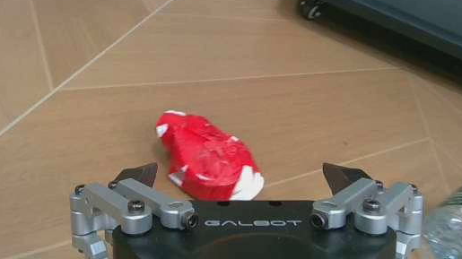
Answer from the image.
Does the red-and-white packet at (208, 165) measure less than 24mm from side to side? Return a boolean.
False
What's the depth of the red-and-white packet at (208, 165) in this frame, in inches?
9.9
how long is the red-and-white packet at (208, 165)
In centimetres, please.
8.9
